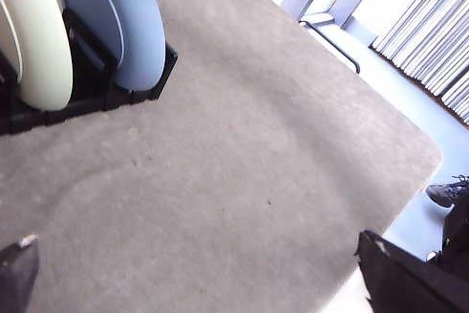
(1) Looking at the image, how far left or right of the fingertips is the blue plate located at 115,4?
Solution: 3 in left
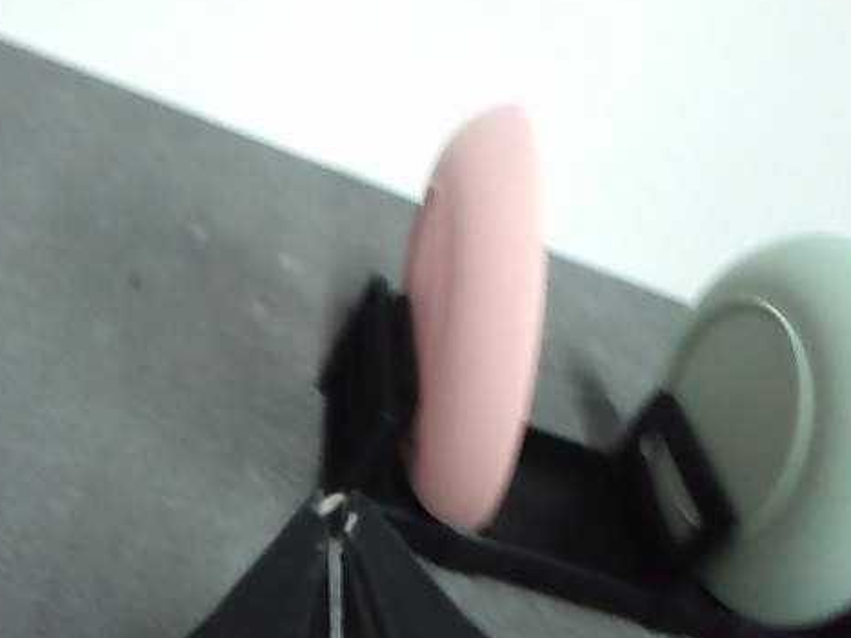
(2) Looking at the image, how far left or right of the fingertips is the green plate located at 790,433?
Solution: 8 in right
